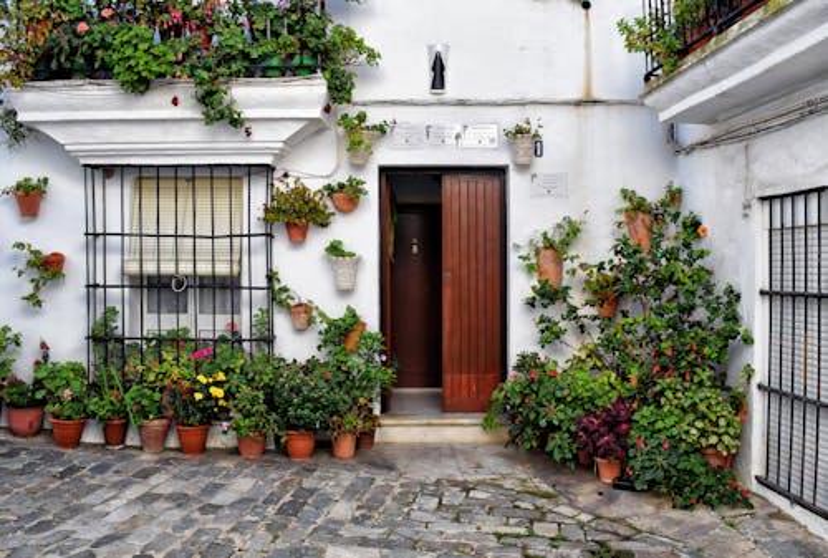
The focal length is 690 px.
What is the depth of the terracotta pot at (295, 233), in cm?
666.4
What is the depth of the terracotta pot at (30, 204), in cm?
668.8
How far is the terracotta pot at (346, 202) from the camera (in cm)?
664.1
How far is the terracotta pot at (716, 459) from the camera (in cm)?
538.7
